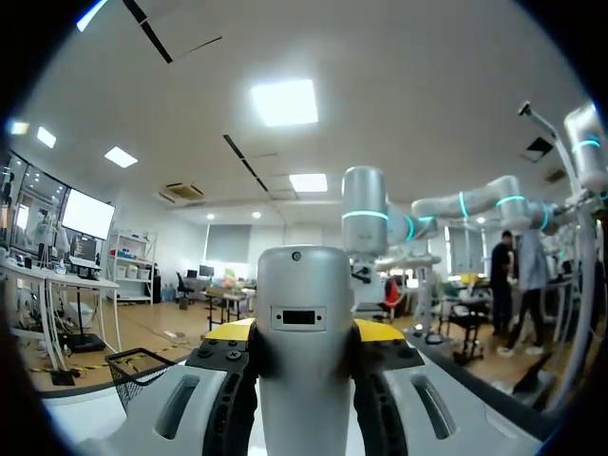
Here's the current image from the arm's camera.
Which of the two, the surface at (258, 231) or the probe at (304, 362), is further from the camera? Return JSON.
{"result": "surface at (258, 231)"}
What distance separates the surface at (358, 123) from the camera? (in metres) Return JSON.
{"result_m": 2.009}
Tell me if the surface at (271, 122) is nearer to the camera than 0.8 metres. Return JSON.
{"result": false}
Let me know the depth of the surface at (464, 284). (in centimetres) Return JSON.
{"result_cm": 349.4}
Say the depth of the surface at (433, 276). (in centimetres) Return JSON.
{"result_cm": 207.2}
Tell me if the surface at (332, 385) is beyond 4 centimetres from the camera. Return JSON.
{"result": true}
